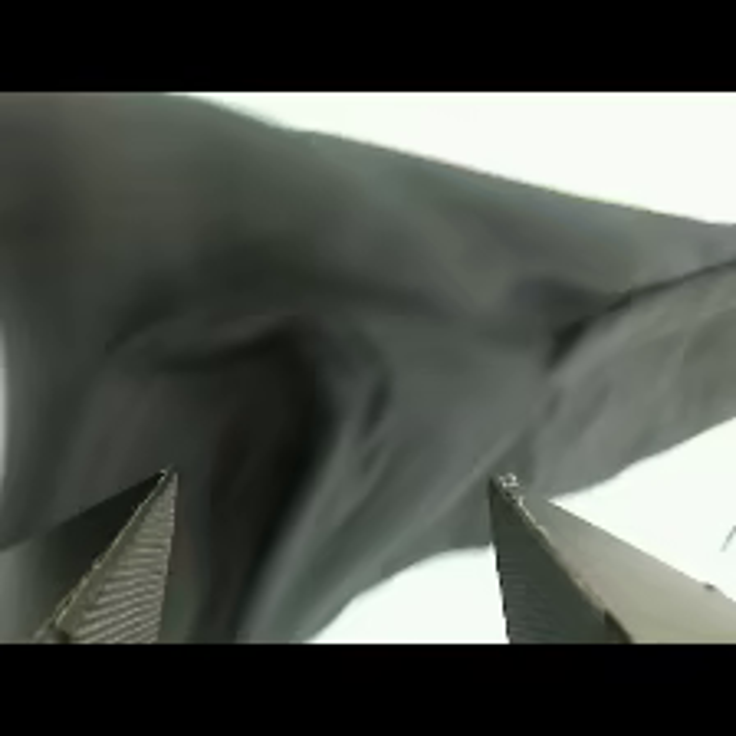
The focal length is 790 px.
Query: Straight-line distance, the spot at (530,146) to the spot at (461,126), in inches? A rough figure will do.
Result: Straight line: 2 inches.
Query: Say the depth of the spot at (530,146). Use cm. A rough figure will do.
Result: Roughly 30 centimeters.
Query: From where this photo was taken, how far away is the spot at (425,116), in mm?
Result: That's 253 millimeters.
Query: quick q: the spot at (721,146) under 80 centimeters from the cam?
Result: Yes
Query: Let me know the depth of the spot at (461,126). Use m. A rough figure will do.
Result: About 0.27 meters.
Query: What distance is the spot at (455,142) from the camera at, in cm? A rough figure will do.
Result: About 27 centimeters.
